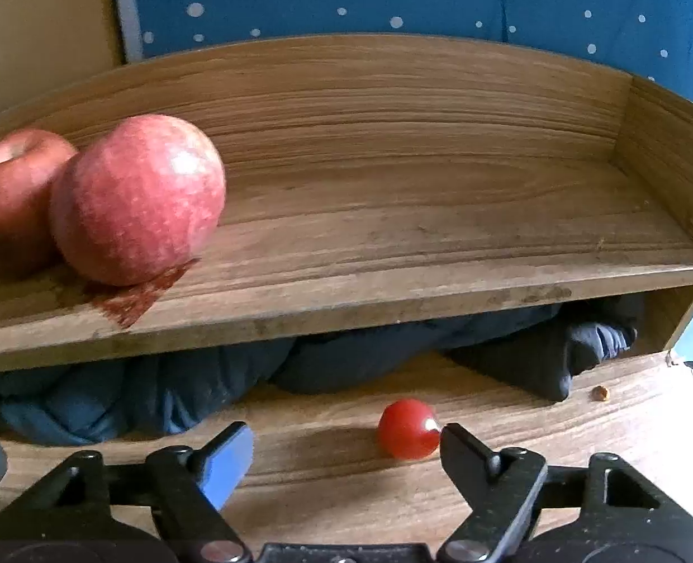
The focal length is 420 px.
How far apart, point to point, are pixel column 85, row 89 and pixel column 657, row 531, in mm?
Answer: Around 259 millimeters, point to point.
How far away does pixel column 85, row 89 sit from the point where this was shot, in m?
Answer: Close to 0.163 meters.
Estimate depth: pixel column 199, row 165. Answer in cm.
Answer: Pixel column 199, row 165 sits about 12.9 centimeters away.
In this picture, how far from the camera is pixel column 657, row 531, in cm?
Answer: Looks like 4.7 centimeters.
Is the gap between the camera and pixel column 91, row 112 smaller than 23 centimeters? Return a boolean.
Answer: true
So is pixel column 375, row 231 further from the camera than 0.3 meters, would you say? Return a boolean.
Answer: false
